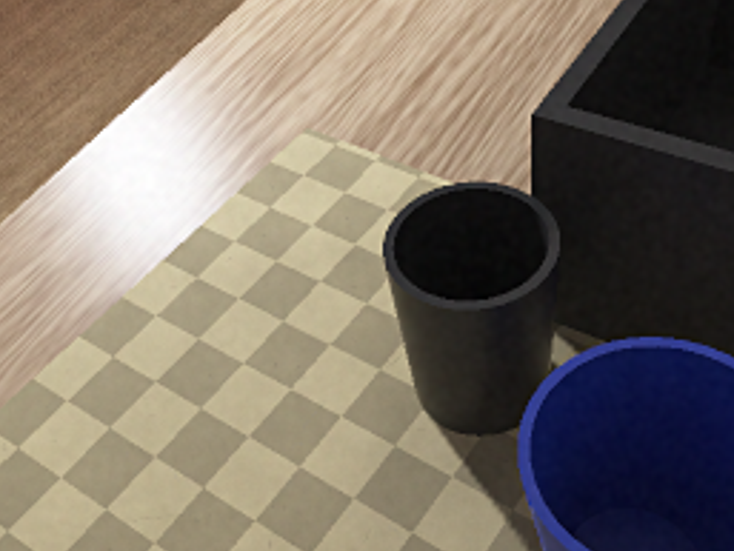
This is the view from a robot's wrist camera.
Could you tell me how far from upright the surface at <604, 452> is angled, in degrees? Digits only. 8
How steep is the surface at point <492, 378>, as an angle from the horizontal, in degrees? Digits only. 88
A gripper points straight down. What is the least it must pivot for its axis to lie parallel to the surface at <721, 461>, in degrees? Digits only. 8
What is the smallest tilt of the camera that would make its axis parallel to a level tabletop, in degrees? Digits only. 47
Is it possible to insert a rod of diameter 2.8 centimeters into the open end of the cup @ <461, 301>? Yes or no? Yes.
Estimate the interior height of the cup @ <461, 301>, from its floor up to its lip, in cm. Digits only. 6.9
